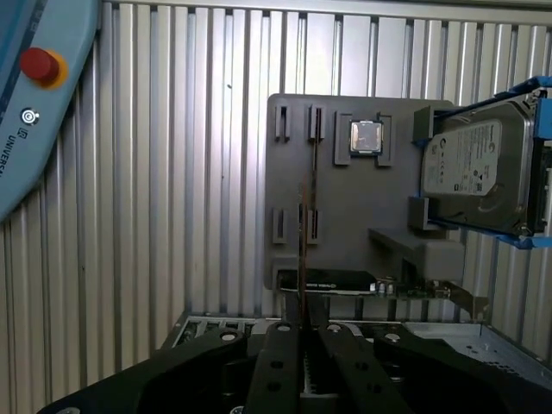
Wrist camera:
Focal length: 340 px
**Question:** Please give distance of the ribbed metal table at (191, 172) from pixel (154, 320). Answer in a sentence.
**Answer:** distance from the ribbed metal table at (191, 172) to pixel (154, 320) is roughly 17.4 cm

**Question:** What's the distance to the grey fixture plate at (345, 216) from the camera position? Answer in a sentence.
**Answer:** The z-distance from the camera to the grey fixture plate at (345, 216) is 37.6 cm.

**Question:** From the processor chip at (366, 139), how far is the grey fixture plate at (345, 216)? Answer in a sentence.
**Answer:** The estimated distance from the grey fixture plate at (345, 216) to the processor chip at (366, 139) is 8.5 cm.

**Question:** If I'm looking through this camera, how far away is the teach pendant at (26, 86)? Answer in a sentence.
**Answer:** The distance between the lens and the teach pendant at (26, 86) is 32.9 cm.

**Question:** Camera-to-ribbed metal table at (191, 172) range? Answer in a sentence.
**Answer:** The range from the camera to the ribbed metal table at (191, 172) is 37.5 cm.

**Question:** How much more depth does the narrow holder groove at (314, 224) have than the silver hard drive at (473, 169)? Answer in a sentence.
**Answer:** The narrow holder groove at (314, 224) sits deeper in the scene than the silver hard drive at (473, 169), by 8.1 cm.

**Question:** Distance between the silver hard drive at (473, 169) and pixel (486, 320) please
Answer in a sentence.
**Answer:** Going straight from the silver hard drive at (473, 169) to pixel (486, 320) covers 22.1 cm.

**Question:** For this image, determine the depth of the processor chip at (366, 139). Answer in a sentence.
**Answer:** The processor chip at (366, 139) sits 35.7 cm from the camera.

